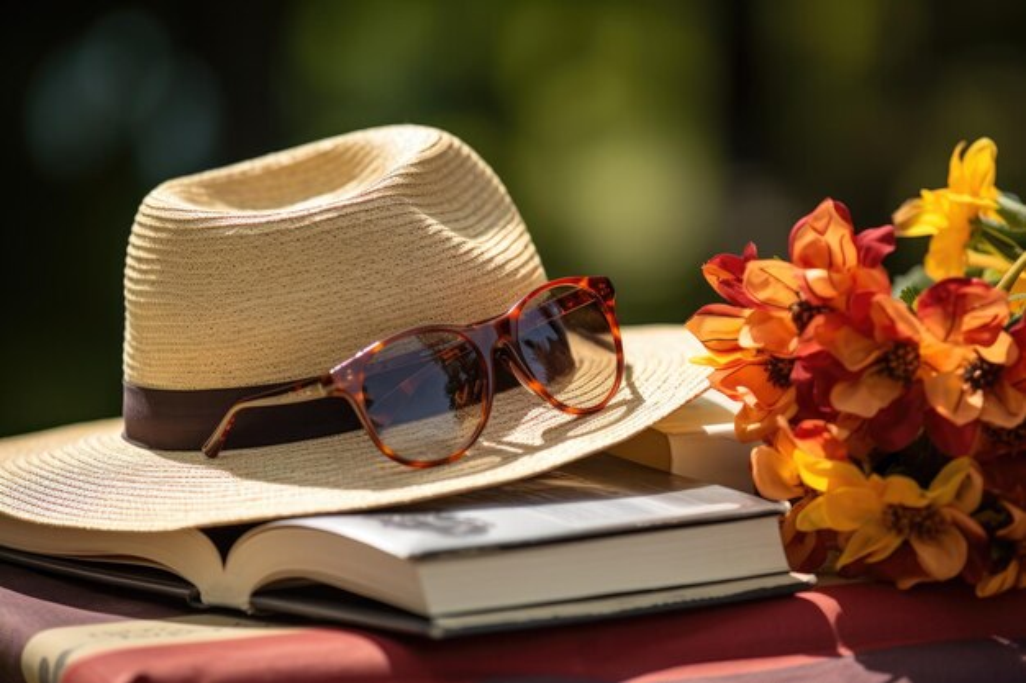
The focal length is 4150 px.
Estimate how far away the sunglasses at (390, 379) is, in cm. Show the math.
Edge pixels: (202, 453), (616, 308)
True size ~ 16.9 cm
Apparent size = sqrt((616 - 202)**2 + (453 - 308)**2) = 439 px
Depth = focal length * true size / apparent size = 4150 * 16.9 / 439 = 159.8 cm
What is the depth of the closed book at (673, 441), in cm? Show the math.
Edge pixels: (609, 449), (756, 489)
True size ~ 6.0 cm
Apparent size = sqrt((756 - 609)**2 + (489 - 449)**2) = 152 px
Depth = focal length * true size / apparent size = 4150 * 6.0 / 152 = 163.8 cm
